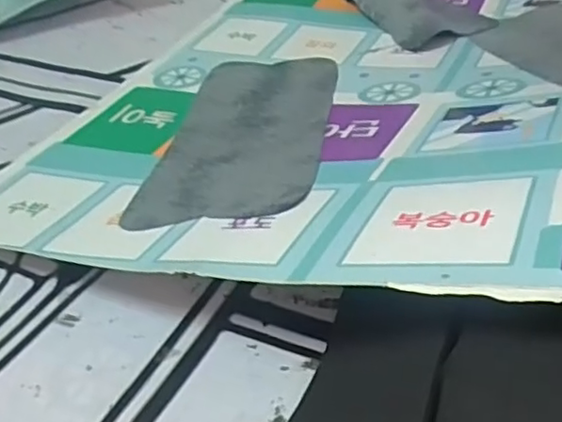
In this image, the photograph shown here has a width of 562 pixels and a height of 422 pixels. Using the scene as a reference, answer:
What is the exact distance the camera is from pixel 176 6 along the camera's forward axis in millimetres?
650

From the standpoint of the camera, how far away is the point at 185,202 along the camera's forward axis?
329 millimetres

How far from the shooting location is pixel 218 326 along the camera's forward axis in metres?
0.30

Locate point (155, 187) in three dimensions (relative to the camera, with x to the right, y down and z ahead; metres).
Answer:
(-0.070, -0.013, 0.355)

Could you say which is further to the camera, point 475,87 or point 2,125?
point 2,125

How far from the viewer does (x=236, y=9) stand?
0.62m

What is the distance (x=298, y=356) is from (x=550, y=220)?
123mm

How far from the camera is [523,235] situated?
8.54 inches

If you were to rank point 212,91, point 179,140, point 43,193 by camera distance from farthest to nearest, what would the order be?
1. point 212,91
2. point 179,140
3. point 43,193

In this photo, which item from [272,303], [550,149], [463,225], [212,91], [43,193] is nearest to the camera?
[463,225]

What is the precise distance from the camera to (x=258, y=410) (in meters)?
0.26

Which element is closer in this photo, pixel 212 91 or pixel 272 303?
pixel 272 303

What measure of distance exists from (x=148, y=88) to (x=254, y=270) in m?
0.29

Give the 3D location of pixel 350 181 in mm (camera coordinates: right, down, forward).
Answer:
(34, -14, 309)

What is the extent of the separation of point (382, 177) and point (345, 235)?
0.191 feet

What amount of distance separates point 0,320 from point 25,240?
42 mm

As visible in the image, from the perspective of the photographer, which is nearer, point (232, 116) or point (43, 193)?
point (43, 193)

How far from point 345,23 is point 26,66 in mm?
284

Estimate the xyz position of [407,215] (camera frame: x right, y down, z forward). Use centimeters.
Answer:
(5.1, 0.2, 25.6)

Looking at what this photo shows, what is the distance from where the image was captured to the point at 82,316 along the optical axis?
0.32 meters

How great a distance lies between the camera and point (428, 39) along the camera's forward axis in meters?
0.50

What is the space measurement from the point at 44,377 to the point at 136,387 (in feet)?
0.15

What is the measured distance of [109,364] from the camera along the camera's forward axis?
292 millimetres
